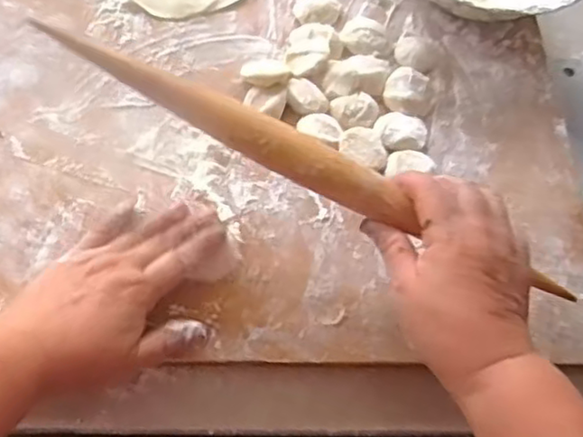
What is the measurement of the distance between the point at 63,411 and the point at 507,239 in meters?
0.287

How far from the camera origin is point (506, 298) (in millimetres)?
369

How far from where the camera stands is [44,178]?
0.435 metres

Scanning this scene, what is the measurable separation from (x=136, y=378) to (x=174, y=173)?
0.139m

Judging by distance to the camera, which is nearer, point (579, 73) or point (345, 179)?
point (345, 179)

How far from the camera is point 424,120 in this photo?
487 mm

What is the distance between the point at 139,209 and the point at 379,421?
0.670 ft

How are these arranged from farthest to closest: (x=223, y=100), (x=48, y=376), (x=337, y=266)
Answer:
(x=337, y=266), (x=223, y=100), (x=48, y=376)

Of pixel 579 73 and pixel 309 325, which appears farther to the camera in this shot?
pixel 579 73

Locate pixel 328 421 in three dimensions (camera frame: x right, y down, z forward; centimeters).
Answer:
(2.1, 12.6, 42.4)

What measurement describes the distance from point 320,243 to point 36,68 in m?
0.245

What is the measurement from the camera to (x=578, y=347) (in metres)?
0.441

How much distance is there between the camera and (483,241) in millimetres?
371

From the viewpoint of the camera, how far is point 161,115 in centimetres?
46.3

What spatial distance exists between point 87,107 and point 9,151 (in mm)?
63

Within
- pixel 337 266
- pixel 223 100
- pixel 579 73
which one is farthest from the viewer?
pixel 579 73

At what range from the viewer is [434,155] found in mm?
480

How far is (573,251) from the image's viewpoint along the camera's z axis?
0.463m

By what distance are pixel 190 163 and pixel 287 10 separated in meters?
0.155

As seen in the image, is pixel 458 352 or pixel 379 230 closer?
pixel 458 352

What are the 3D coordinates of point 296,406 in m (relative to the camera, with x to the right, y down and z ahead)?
(0.002, 0.119, 0.425)

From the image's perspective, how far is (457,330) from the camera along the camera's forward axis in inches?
13.95

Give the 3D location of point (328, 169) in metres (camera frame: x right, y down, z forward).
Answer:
(0.021, -0.030, 0.394)
